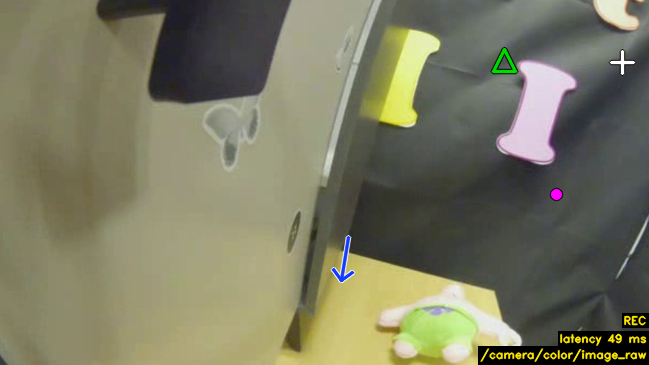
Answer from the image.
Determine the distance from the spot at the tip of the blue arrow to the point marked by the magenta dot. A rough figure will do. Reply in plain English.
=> ~472 mm
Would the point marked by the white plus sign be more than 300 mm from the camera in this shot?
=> Yep
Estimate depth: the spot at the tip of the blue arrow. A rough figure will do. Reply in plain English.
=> It's 603 mm away.
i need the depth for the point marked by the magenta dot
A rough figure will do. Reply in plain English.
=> 598 mm, roughly.
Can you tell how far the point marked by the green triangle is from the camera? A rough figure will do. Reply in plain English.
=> Looks like 594 mm.
